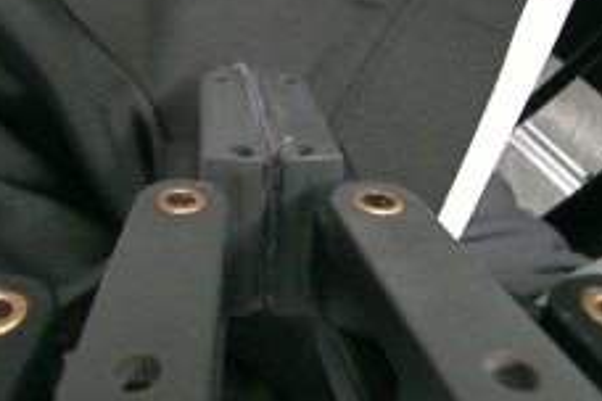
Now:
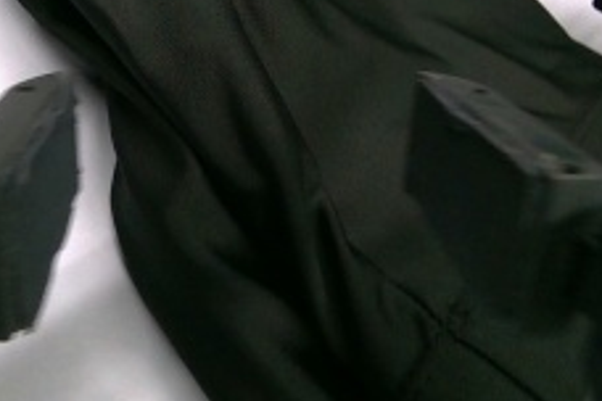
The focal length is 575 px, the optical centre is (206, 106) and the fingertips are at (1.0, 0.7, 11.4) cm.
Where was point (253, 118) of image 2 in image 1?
out of view
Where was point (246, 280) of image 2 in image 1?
[38, 200]
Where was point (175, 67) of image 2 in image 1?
out of view
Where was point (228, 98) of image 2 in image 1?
out of view
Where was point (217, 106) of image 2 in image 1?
out of view
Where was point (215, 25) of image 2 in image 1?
out of view
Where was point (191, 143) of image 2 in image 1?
out of view
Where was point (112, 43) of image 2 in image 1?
out of view
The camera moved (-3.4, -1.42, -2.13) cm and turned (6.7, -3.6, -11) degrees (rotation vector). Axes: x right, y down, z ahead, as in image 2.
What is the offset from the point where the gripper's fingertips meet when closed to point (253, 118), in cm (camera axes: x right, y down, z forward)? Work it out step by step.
Same point in image 1: out of view, so can't triangulate
Depth by eye ≈ 12.1 cm
Right of the camera = (x − centre x) × depth ÷ focal length = (253 − 206) × 12.1 ÷ 575 = 1.0 cm
Down from the camera = (y − centre y) × depth ÷ focal length = (118 − 106) × 12.1 ÷ 575 = 0.3 cm
From the fingertips = (right, down, depth) − fingertips = (1.0, 0.3, 12.1) − (1.0, 0.7, 11.4) = (0.0, -0.4, 0.7) cm
Would the fingertips close on that exact spot? maybe
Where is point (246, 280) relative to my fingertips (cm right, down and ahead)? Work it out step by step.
Same point in image 1: (38, 200)
Lens distortion: small
Corrected for the turn = (38, 200) rotated by (-6.7, 3.6, 11) degrees = (52, 237)
Shift in x = 52 − 246 = -194 px
Pixels from centre = 52 − 206 = -154 px
Depth = (focal length × move right − pixels from centre × move ahead) ÷ shift = (575 × (-3.4) − (-154) × (-2.13)) ÷ (-194) = (-1955 − 328.02) ÷ (-194) = -2283.02 ÷ (-194) = 11.8 cm
Right of the camera = (x − centre x) × depth ÷ focal length = (246 − 206) × 11.8 ÷ 575 = 0.8 cm
Down from the camera = (y − centre y) × depth ÷ focal length = (280 − 106) × 11.8 ÷ 575 = 3.6 cm
From the fingertips = (right, down, depth) − fingertips = (0.8, 3.6, 11.8) − (1.0, 0.7, 11.4) = (-0.2, 2.9, 0.4) cm
Would the fingertips close on that exact spot? no
